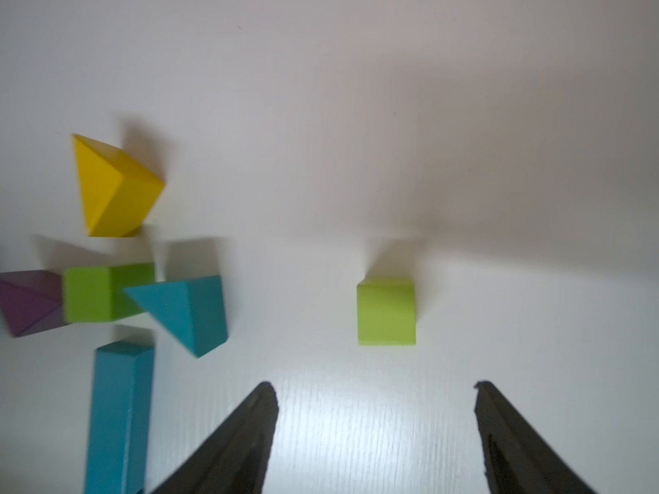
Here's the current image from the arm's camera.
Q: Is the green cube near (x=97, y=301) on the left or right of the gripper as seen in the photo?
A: left
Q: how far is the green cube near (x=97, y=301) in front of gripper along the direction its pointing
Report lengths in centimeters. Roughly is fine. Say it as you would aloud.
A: six centimetres
